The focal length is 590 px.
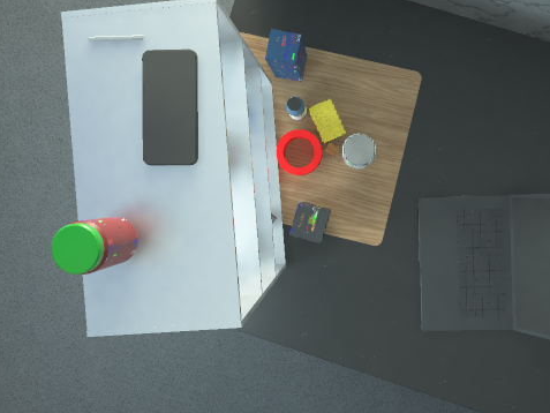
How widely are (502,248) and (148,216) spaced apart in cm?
93.4

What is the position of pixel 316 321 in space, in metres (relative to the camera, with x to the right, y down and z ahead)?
(0.104, 0.288, 1.494)

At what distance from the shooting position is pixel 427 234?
144.5cm

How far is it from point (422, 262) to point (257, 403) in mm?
1039

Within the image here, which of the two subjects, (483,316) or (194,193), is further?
(483,316)

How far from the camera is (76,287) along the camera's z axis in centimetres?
226.0

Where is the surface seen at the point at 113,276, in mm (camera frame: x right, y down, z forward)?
(-230, 99, 858)

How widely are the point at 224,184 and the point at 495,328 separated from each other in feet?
2.993

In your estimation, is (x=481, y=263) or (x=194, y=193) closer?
(x=194, y=193)

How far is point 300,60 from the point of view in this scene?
134.9cm

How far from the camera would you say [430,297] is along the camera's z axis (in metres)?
1.448

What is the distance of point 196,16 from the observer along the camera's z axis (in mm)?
835

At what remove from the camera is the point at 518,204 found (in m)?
1.395

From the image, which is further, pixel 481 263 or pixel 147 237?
pixel 481 263

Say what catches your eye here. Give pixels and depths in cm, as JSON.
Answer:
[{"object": "jar", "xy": [359, 150], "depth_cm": 133.7}, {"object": "box", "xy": [286, 54], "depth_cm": 127.7}]

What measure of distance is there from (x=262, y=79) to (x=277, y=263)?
1.489 feet

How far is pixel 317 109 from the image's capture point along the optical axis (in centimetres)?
145.2

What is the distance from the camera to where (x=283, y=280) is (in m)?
1.500
